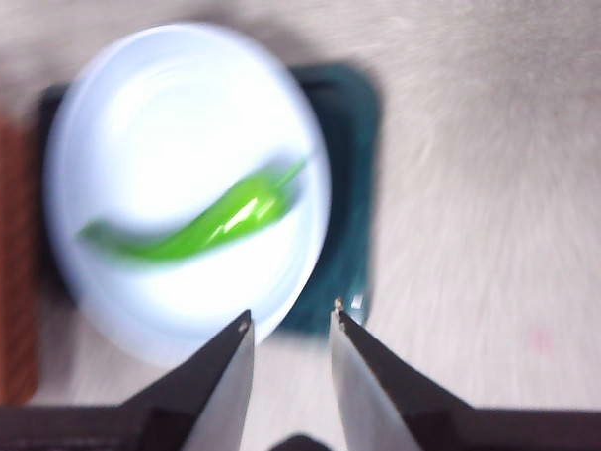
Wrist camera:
Tell me which is farther from the gripper's fingertips, the plate at pixel (183, 108) or the pepper at pixel (260, 199). Answer in JSON.
=> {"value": "plate"}
Tell me whether the pepper at pixel (260, 199) needs to go down or up in the image to reach the brown wicker basket at pixel (3, 286). Answer in JSON.
=> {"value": "down"}
Hey, if someone wanted to slide the brown wicker basket at pixel (3, 286) so it lines up with the gripper, would they push it right or left in the photo? Answer in JSON.
=> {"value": "right"}
